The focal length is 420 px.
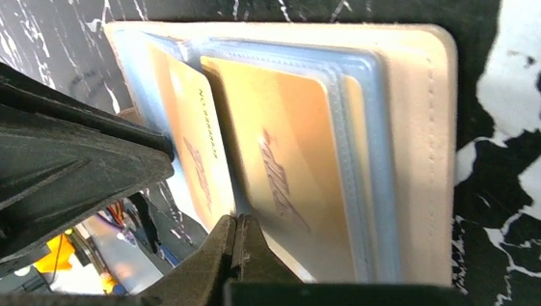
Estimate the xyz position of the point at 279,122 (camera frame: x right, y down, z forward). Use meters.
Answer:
(0.002, -0.008, 0.114)

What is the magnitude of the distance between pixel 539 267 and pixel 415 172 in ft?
0.10

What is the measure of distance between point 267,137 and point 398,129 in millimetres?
43

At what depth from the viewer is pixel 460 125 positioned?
84 millimetres

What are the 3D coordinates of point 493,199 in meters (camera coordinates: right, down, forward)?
(0.046, 0.010, 0.087)

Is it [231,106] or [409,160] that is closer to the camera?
[409,160]

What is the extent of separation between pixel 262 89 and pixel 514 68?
0.06 m

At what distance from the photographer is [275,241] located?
0.487ft

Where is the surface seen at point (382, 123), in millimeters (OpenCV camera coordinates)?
(24, -6, 90)

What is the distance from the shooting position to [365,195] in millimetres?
102

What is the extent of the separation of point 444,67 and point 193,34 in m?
0.09

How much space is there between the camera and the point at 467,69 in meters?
0.08

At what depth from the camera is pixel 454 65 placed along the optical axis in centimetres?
7.7

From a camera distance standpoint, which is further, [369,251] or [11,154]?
[11,154]

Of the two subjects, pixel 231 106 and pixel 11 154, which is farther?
pixel 11 154

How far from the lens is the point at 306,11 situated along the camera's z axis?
0.10 m

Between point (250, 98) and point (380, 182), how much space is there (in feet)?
0.15

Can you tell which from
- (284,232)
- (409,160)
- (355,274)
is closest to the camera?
(409,160)

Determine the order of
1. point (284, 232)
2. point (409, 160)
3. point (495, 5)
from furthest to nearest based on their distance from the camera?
point (284, 232)
point (409, 160)
point (495, 5)

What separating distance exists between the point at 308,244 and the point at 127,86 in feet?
0.40

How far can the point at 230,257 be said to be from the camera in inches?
3.97

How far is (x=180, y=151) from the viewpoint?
17.7 centimetres

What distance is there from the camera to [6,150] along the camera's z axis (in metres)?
0.15
